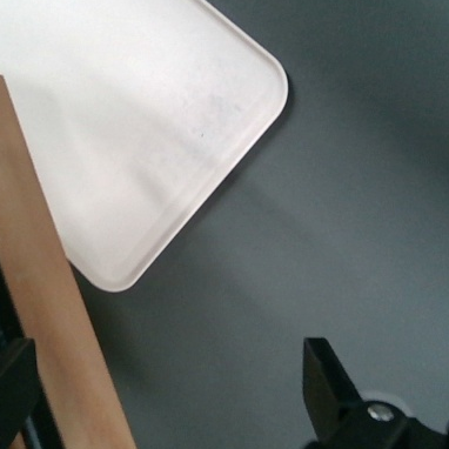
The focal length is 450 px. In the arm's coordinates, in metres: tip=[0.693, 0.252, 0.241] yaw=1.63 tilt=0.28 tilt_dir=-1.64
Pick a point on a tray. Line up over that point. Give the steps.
Tray: pixel (142, 94)
Going straight down, the gripper lands at: (263, 225)
Offset right in the image ≈ -0.109 m
Offset up in the image ≈ 0.119 m
Image right, in the arm's axes = (cos(yaw), sin(yaw)) = (cos(1.63), sin(1.63)) = (-0.059, 0.998)
Image up, in the arm's axes = (-sin(yaw), cos(yaw)) = (-0.998, -0.059)
Move = offset right × image right + offset up × image up = -0.109 × (-0.059, 0.998) + 0.119 × (-0.998, -0.059) = (-0.112, -0.116) m
Target = tip + move = (0.693, 0.252) + (-0.112, -0.116) = (0.581, 0.136) m
Distance to move = √((-0.112)² + (-0.116)²) = 0.161 m
Lined up to begin with (within 0.02 m)? 0.161 ≥ 0.02, so no
